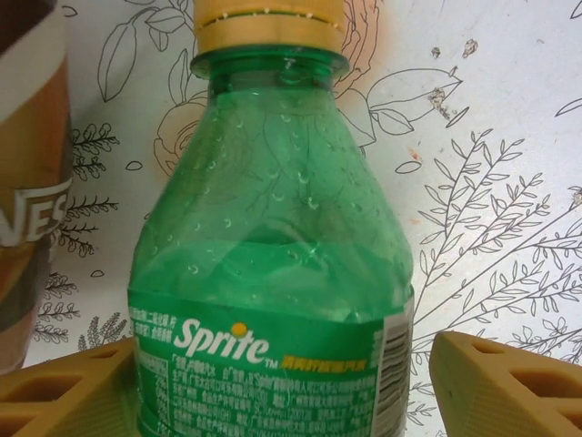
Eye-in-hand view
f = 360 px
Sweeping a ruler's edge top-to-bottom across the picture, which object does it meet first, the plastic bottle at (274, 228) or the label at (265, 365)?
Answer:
the plastic bottle
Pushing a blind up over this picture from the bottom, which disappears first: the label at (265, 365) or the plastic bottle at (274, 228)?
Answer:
the label
